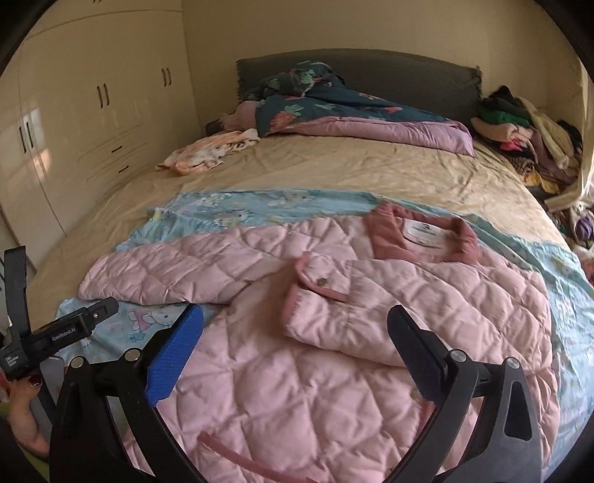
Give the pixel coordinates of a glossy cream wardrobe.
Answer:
[93,123]

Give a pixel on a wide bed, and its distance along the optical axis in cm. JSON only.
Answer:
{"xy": [334, 178], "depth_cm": 66.1}

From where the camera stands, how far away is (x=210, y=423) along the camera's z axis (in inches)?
6.77

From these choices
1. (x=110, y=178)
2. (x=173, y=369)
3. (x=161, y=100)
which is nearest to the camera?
(x=173, y=369)

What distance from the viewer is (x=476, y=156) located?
84.8 centimetres

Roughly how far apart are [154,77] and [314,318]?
259.1 cm

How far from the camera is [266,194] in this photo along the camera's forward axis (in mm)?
595

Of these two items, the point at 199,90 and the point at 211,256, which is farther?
the point at 199,90

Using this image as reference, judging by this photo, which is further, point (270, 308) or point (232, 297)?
point (232, 297)

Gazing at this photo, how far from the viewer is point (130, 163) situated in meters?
1.63

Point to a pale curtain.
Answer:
(588,149)

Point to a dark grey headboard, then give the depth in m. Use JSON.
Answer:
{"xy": [390, 71], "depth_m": 1.288}

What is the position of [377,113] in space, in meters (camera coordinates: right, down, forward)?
(0.435, -0.694, 1.014)

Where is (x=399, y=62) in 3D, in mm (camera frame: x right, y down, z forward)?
(813, -1425, 1230)

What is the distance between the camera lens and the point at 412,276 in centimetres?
28.4

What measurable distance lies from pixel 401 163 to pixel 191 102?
251.0 centimetres

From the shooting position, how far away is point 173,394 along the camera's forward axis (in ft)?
0.64

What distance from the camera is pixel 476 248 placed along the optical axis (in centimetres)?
32.8

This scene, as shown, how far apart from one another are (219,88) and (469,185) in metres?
2.46

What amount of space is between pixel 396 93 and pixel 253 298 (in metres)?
1.83

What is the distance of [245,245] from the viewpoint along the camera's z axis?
396 mm
